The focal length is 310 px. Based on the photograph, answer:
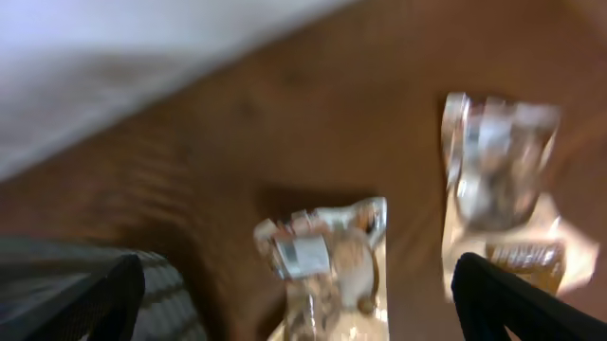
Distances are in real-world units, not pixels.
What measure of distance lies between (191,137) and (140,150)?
7.0cm

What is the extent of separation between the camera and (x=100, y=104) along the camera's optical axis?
1.264 feet

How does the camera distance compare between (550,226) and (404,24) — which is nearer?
(550,226)

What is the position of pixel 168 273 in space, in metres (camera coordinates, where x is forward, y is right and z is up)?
(0.336, -0.145, -0.115)

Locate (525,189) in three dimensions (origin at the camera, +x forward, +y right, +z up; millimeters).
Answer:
(325, 240, -22)

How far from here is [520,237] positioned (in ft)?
1.052

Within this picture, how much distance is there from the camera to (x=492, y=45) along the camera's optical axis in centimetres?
41.4

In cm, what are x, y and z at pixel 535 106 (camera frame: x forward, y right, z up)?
(39.4, 30.4, 8.1)

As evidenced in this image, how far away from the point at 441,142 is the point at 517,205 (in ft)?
0.360

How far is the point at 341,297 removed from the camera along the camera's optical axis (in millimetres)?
352

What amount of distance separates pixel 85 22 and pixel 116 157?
181mm

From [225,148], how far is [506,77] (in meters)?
0.384

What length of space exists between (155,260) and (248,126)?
0.194 m

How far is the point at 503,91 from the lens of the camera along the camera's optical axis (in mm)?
401

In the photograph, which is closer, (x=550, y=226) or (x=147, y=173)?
(x=550, y=226)

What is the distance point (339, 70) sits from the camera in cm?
41.7

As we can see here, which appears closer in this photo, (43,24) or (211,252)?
(43,24)

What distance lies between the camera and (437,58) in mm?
414

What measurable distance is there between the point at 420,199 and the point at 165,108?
356 millimetres

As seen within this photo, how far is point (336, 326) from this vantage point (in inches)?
13.61

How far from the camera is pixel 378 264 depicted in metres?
0.361

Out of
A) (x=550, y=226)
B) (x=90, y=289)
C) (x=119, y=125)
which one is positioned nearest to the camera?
(x=90, y=289)

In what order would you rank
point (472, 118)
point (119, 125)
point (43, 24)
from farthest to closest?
point (119, 125) > point (472, 118) > point (43, 24)
